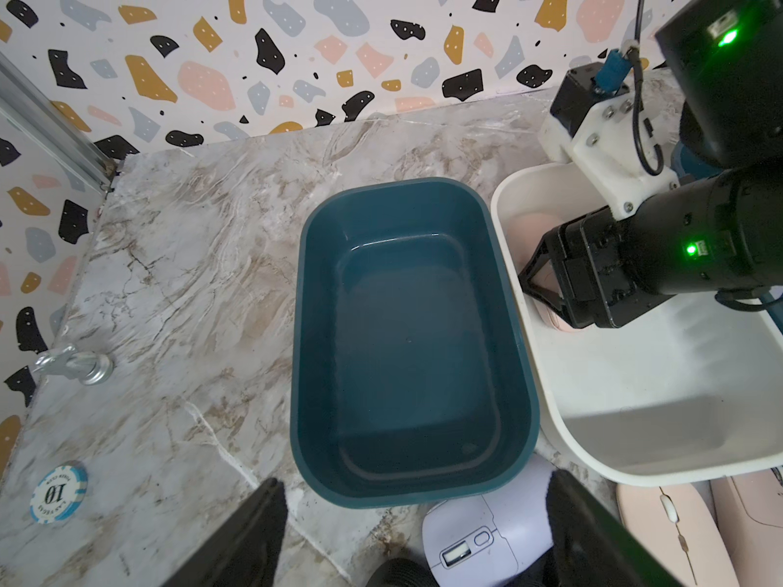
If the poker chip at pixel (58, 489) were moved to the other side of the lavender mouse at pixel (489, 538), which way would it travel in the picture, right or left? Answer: Right.
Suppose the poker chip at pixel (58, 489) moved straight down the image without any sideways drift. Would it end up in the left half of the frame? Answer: Yes.
